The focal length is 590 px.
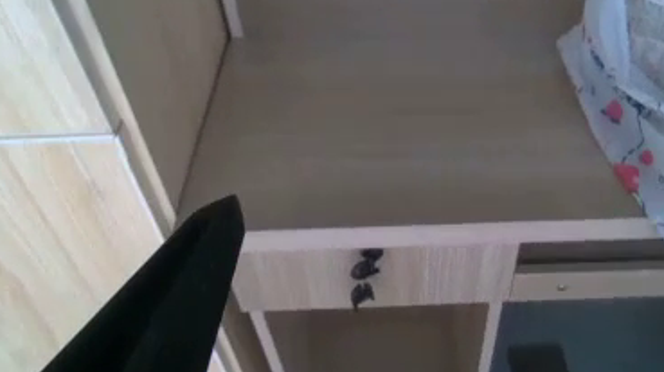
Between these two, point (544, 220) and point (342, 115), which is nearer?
point (544, 220)

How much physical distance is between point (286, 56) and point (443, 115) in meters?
0.19

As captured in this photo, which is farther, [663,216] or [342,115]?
[342,115]

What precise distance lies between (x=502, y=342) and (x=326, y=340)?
1.109ft

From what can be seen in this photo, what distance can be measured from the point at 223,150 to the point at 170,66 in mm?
88

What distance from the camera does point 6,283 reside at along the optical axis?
540mm

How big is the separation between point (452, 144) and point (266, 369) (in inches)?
15.55

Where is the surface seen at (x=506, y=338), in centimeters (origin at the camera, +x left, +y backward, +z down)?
(-32.8, -105.6, 28.9)

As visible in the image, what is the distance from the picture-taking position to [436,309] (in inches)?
39.22

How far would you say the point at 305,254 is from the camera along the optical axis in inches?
20.61

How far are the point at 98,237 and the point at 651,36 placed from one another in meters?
0.53

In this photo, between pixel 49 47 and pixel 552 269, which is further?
pixel 552 269

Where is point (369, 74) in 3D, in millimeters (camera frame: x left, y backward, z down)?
(-42, -632, -116)

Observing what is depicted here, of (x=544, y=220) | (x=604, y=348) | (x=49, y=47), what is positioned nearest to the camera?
(x=49, y=47)

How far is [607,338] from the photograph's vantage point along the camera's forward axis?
102.5 cm

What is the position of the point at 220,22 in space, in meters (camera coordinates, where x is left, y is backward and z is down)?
(0.117, -0.672, -0.174)

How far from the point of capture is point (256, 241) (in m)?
0.50

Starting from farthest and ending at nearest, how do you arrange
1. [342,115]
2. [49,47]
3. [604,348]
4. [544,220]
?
[604,348] > [342,115] > [544,220] > [49,47]

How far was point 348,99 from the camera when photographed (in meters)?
0.61

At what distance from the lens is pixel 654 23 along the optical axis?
0.53 m

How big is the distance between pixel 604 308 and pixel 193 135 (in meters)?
0.90

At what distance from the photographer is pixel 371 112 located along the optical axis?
0.59 meters

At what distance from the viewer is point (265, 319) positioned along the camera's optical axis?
0.62 m
